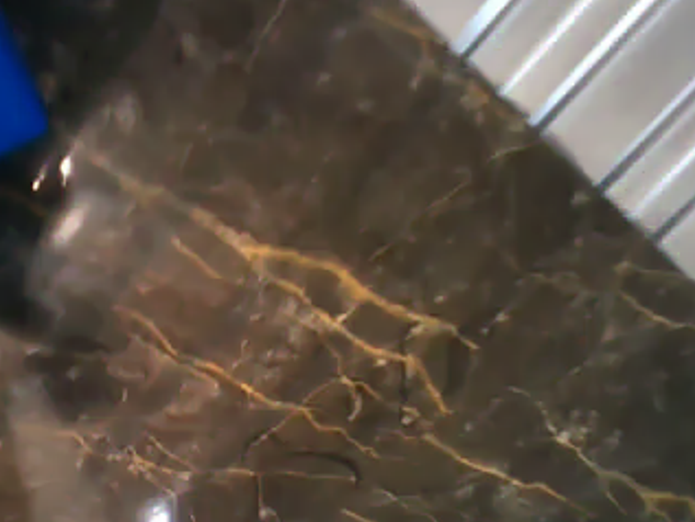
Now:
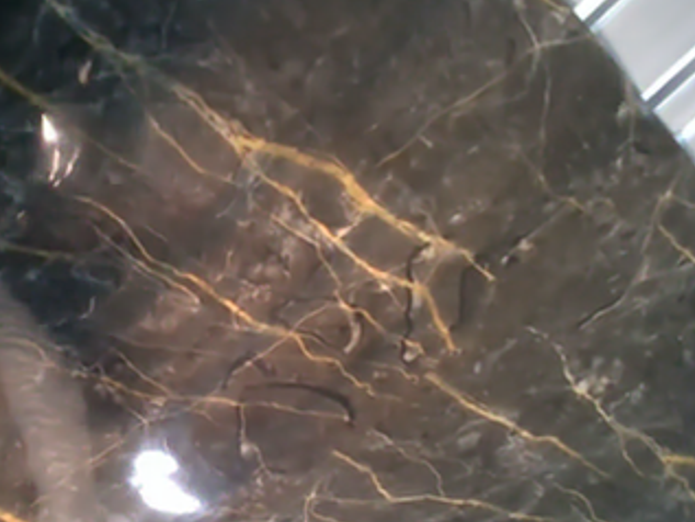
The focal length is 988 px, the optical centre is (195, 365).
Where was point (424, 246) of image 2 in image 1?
[413, 324]
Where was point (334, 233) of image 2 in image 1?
[334, 319]
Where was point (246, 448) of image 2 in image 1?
[264, 513]
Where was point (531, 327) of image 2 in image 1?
[514, 388]
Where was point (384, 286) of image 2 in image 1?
[381, 361]
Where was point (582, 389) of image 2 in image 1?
[563, 439]
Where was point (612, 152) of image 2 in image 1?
[572, 233]
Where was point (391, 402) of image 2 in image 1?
[393, 462]
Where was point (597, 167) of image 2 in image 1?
[560, 246]
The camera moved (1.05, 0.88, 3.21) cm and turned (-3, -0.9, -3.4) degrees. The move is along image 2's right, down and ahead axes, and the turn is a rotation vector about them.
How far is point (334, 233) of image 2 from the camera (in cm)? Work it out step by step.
Match in image 1: (334, 319)
Lens distortion: small
Without the rotation = (334, 319) rotated by (3, 0.9, 3.4) degrees = (354, 276)
Shift in y = 276 − 233 = 43 px
Pixels from centre = 276 − 365 = -89 px
Depth = (focal length × move down − pixels from centre × move ahead) ÷ shift = (988 × 0.88 − (-89) × 3.21) ÷ 43 = (869.44 − (-285.69)) ÷ 43 = 1155.13 ÷ 43 = 26.9 cm
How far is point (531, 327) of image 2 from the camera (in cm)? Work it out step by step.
Match in image 1: (514, 388)
Lens distortion: small
Without the rotation = (514, 388) rotated by (3, 0.9, 3.4) degrees = (531, 356)
Shift in y = 356 − 327 = 29 px
Pixels from centre = 356 − 365 = -9 px
Depth = (focal length × move down − pixels from centre × move ahead) ÷ shift = (988 × 0.88 − (-9) × 3.21) ÷ 29 = (869.44 − (-28.89)) ÷ 29 = 898.33 ÷ 29 = 31.0 cm
